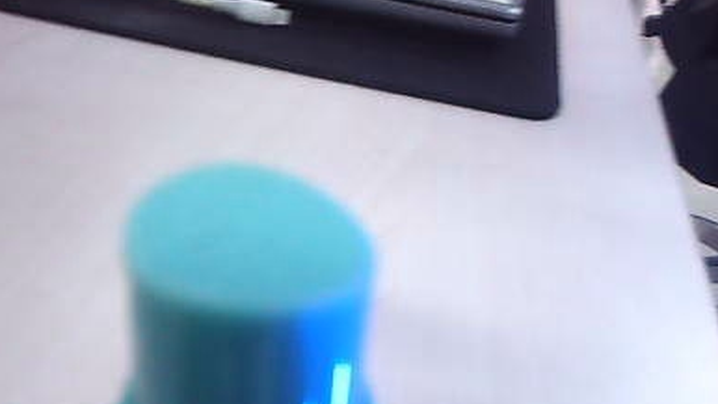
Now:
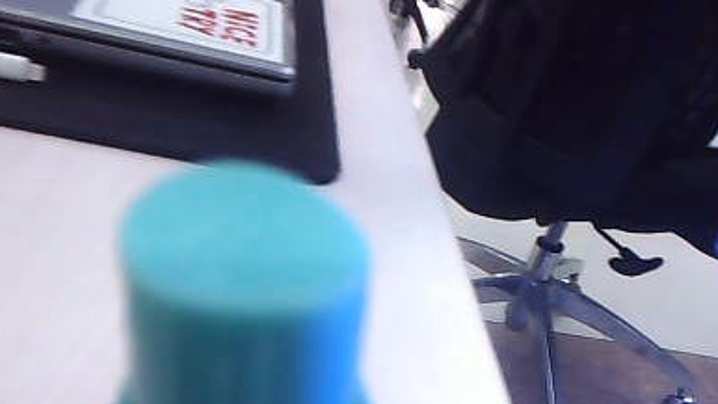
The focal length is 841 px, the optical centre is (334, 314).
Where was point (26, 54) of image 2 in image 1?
[275, 1]
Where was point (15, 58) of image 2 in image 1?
[265, 4]
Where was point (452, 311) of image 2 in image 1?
[667, 241]
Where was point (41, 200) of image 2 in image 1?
[282, 125]
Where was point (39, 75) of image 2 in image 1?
[285, 19]
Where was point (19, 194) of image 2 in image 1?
[264, 120]
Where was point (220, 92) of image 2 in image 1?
[446, 34]
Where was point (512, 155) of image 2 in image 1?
out of view
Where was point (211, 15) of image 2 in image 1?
out of view
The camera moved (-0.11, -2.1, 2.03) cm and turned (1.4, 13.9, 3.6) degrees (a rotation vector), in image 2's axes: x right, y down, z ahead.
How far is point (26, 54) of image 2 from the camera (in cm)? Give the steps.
In image 1: (275, 1)
Lens distortion: small
With the camera's turn undone = (275, 1) rotated by (-1.4, -13.9, -3.6) degrees = (44, 20)
Parallax in y = 20 - 54 = -34 px
Pixels from centre = 20 - 314 = -294 px
Depth = (focal length * move down - pixels from centre * move ahead) / parallax = (841 * (-2.1) - (-294) * 2.03) / (-34) = (-1766.1 - (-596.82)) / (-34) = -1169.28 / (-34) = 34.4 cm
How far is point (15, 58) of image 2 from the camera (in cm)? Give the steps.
In image 1: (265, 4)
Lens distortion: small
With the camera's turn undone = (265, 4) rotated by (-1.4, -13.9, -3.6) degrees = (33, 23)
Parallax in y = 23 - 58 = -35 px
Pixels from centre = 23 - 314 = -291 px
Depth = (focal length * move down - pixels from centre * move ahead) / parallax = (841 * (-2.1) - (-291) * 2.03) / (-35) = (-1766.1 - (-590.73)) / (-35) = -1175.37 / (-35) = 33.6 cm
